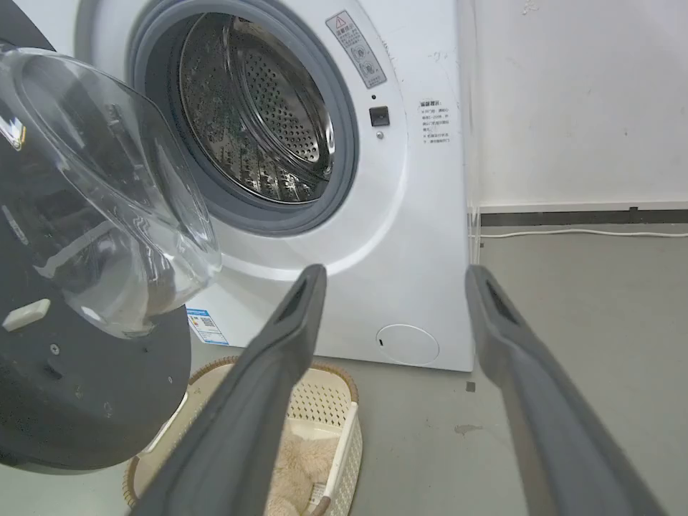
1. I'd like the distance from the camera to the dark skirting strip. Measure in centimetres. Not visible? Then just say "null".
82.4 centimeters.
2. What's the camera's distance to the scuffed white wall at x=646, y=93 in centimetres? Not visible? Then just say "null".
68.5 centimeters.
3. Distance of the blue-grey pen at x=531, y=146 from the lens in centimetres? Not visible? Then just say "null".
null
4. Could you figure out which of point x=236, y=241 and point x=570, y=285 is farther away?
Point x=570, y=285.
